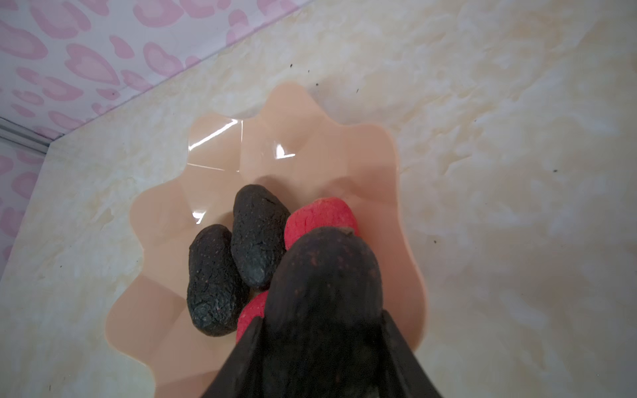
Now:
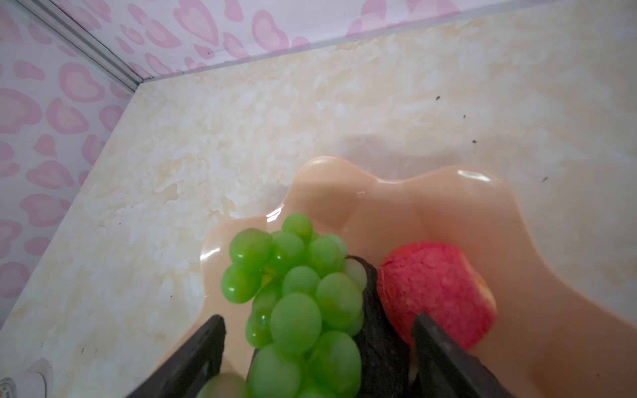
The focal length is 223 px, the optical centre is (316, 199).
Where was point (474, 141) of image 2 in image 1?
[317, 84]
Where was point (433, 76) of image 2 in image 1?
[286, 53]
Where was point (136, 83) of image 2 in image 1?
[46, 144]
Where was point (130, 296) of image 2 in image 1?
[87, 316]
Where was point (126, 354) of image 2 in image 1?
[95, 362]
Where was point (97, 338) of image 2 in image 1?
[63, 368]
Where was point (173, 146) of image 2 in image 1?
[98, 180]
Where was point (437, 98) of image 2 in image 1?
[290, 65]
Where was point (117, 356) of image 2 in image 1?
[86, 369]
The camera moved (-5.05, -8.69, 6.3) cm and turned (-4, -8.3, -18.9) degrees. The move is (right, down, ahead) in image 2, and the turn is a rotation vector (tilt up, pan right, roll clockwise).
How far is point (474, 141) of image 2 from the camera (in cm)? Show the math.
In image 1: (317, 84)
Lens distortion: small, but non-square pixels can throw off triangulation
Depth by eye ≈ 18.6 cm
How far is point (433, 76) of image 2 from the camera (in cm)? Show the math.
In image 1: (286, 53)
Lens distortion: small, but non-square pixels can throw off triangulation
Depth by eye ≈ 22.3 cm
